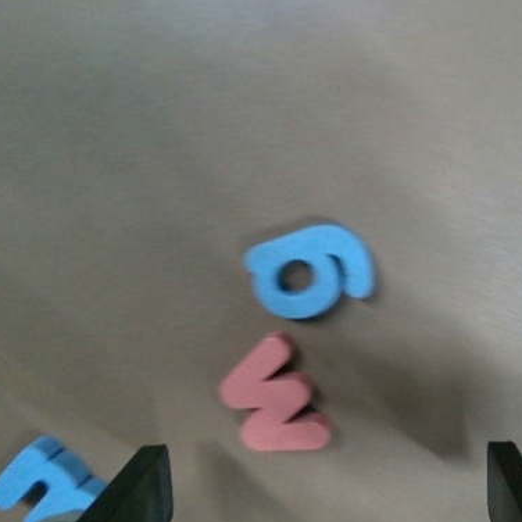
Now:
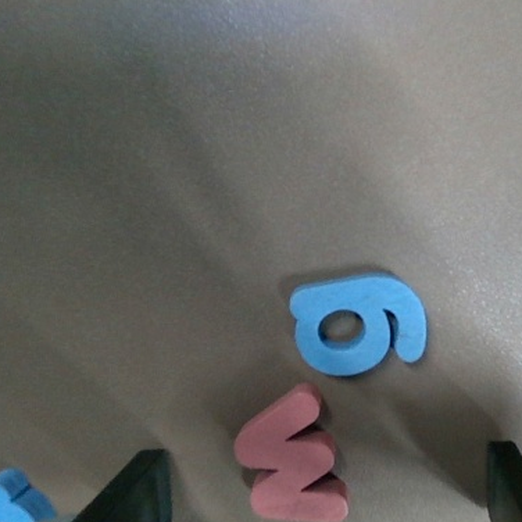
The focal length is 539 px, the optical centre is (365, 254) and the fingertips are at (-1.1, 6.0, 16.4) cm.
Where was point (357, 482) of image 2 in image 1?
[335, 411]
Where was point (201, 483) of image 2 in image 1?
[202, 428]
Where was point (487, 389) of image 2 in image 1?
[444, 323]
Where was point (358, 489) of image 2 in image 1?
[338, 417]
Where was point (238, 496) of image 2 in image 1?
[231, 433]
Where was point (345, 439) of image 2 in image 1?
[318, 372]
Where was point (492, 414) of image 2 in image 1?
[453, 349]
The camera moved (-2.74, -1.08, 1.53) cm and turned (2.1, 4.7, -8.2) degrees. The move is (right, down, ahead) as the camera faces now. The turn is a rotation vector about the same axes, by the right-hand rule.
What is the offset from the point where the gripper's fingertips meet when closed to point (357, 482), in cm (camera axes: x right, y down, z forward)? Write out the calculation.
Match in image 1: (335, 411)
Lens distortion: small
Corrected for the turn = (335, 411) rotated by (-2.1, -4.7, 8.2) degrees = (266, 425)
Disparity in x = 266 − 357 = -91 px
Pixels from centre = 266 − 365 = -99 px
Depth = (focal length × move right − pixels from centre × move ahead) / disparity = (539 × (-2.74) − (-99) × 1.53) / (-91) = (-1476.86 − (-151.47)) / (-91) = -1325.39 / (-91) = 14.6 cm
Right of the camera = (x − centre x) × depth / focal length = (357 − 365) × 14.6 / 539 = -0.2 cm
Down from the camera = (y − centre y) × depth / focal length = (482 − 254) × 14.6 / 539 = 6.2 cm
Offset = (right, down, depth) − fingertips = (-0.2, 6.2, 14.6) − (-1.1, 6.0, 16.4) = (0.9, 0.2, -1.8) cm
Between the fingers? yes
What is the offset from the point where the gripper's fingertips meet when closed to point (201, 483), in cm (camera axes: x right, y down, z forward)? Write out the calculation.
Match in image 1: (202, 428)
Lens distortion: small
Corrected for the turn = (202, 428) rotated by (-2.1, -4.7, 8.2) degrees = (124, 426)
Disparity in x = 124 − 201 = -77 px
Pixels from centre = 124 − 365 = -241 px
Depth = (focal length × move right − pixels from centre × move ahead) / disparity = (539 × (-2.74) − (-241) × 1.53) / (-77) = (-1476.86 − (-368.73)) / (-77) = -1108.13 / (-77) = 14.4 cm
Right of the camera = (x − centre x) × depth / focal length = (201 − 365) × 14.4 / 539 = -4.4 cm
Down from the camera = (y − centre y) × depth / focal length = (483 − 254) × 14.4 / 539 = 6.1 cm
Offset = (right, down, depth) − fingertips = (-4.4, 6.1, 14.4) − (-1.1, 6.0, 16.4) = (-3.3, 0.1, -2.0) cm
Between the fingers? maybe
